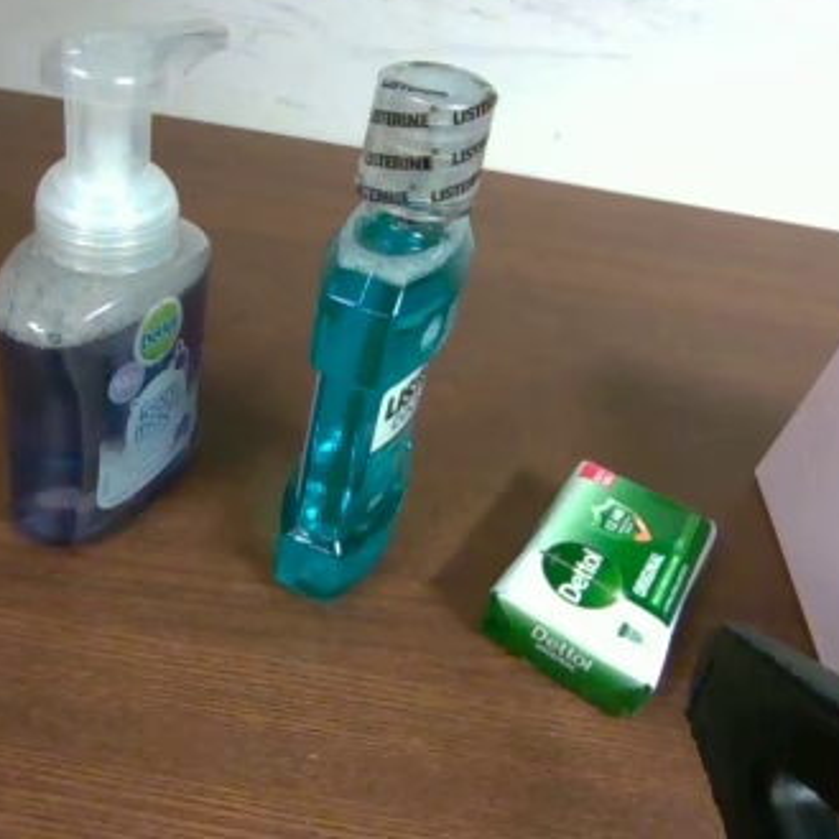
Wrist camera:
[request] If the column index for the soap pump bottle near (103, 304) were accidentally copied from the teal mouthwash bottle near (373, 327), would it be too large or too small, with columns numbered left to right?
[reply] Too large.
[request] Looking from the camera, where would a wedge on the soap pump bottle near (103, 304) stop it from drifting sideways into the teal mouthwash bottle near (373, 327), left or right?
[reply] Right.
